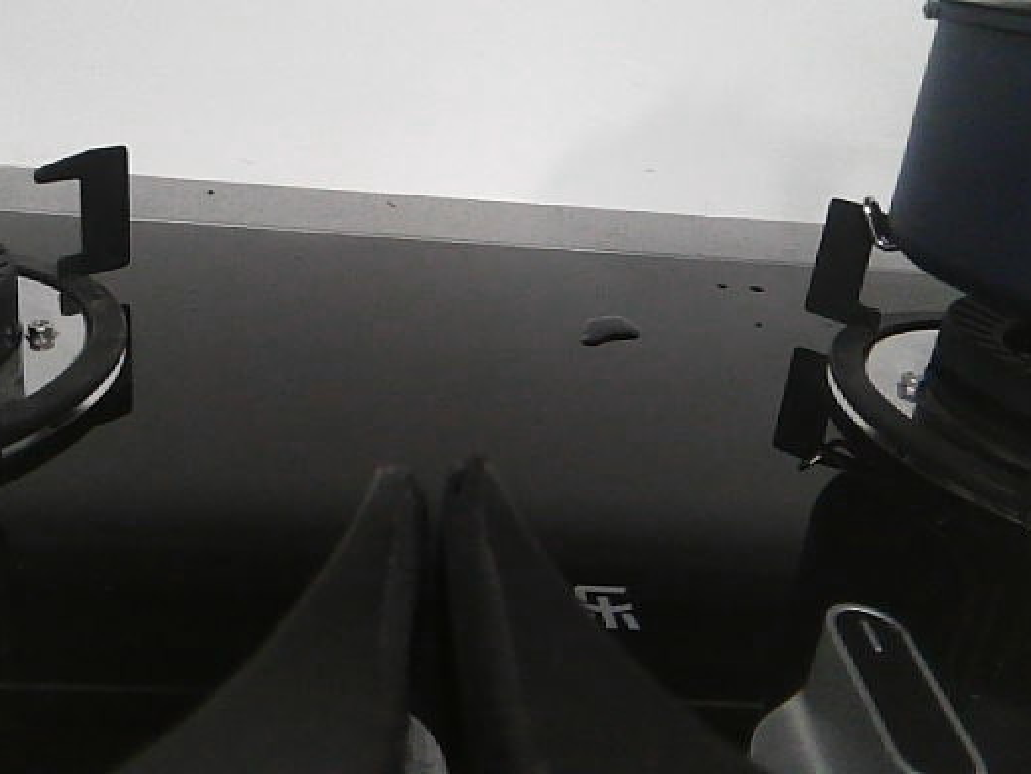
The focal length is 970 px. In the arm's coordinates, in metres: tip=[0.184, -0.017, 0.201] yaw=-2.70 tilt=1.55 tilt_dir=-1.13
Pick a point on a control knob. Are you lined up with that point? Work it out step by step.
Control knob: at (852, 696)
Where the gripper would land if lowered vertically: below the picture
Gap right in the picture ~ 0.079 m
Gap up in the picture ~ 0.037 m
Picture right, in the arm's axes = (cos(yaw), sin(yaw)) = (cos(-2.70), sin(-2.70)) = (-0.904, -0.427)
Picture up, in the arm's axes = (-sin(yaw), cos(yaw)) = (0.427, -0.904)
Move = gap right * picture right + gap up * picture up = 0.079 * (-0.904, -0.427) + 0.037 * (0.427, -0.904) = (-0.056, -0.067) m
Goal = tip + move = (0.184, -0.017) + (-0.056, -0.067) = (0.128, -0.084) m
Distance to move = sqrt((-0.056)**2 + (-0.067)**2) = 0.087 m
Lined up (within 0.02 m)? 0.087 >= 0.02, so no
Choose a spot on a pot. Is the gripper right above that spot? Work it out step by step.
Pot: at (990, 154)
Where the gripper would land if lowered vertically: below the picture
Gap right in the picture ~ 0.167 m
Gap up in the picture ~ 0.183 m
Picture right, in the arm's axes = (cos(yaw), sin(yaw)) = (cos(-2.70), sin(-2.70)) = (-0.904, -0.427)
Picture up, in the arm's axes = (-sin(yaw), cos(yaw)) = (0.427, -0.904)
Move = gap right * picture right + gap up * picture up = 0.167 * (-0.904, -0.427) + 0.183 * (0.427, -0.904) = (-0.073, -0.237) m
Goal = tip + move = (0.184, -0.017) + (-0.073, -0.237) = (0.111, -0.254) m
Distance to move = sqrt((-0.073)**2 + (-0.237)**2) = 0.248 m
Lined up (within 0.02 m)? 0.248 >= 0.02, so no
